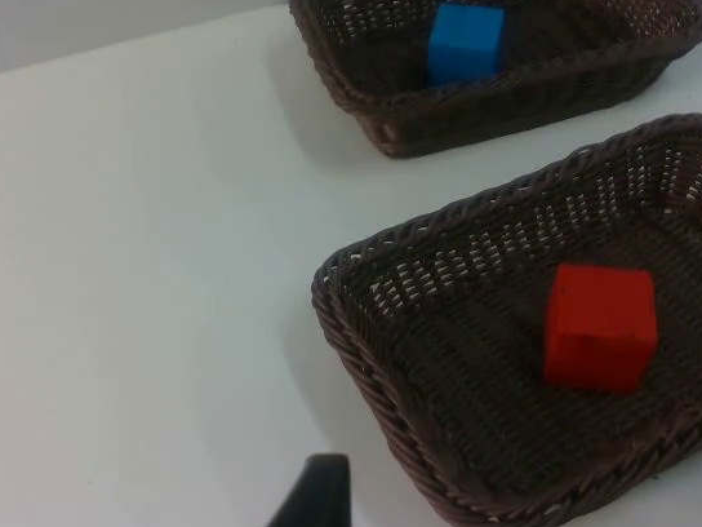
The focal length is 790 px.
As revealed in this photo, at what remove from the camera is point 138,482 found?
0.439 metres

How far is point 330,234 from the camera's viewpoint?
0.557 m

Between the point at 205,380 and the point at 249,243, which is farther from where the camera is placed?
the point at 249,243

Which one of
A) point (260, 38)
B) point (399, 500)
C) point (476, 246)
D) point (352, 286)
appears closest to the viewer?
point (399, 500)

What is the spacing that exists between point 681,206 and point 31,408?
43.2cm

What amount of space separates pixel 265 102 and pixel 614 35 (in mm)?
295

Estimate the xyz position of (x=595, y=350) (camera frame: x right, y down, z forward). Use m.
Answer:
(0.130, 0.046, 0.417)

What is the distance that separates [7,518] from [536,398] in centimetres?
29.6

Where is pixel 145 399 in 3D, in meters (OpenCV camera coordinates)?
(-0.123, 0.081, 0.475)

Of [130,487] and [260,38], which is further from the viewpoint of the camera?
[260,38]

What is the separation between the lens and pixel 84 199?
60.1 centimetres

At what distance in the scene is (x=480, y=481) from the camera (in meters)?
0.410

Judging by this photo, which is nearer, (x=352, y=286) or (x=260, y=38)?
(x=352, y=286)

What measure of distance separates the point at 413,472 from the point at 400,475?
0.203ft

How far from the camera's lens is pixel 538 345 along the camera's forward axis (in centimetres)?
46.8

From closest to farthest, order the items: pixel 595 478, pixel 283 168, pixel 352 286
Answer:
pixel 595 478, pixel 352 286, pixel 283 168

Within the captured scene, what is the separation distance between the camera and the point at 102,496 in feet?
1.428

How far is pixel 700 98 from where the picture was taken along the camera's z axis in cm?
62.4

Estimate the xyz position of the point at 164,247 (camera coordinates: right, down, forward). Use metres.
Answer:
(-0.131, -0.011, 0.561)

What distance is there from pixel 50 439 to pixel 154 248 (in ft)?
0.503

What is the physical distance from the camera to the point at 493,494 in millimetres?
407

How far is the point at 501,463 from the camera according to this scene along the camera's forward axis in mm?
419

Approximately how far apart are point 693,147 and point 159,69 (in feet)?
1.467
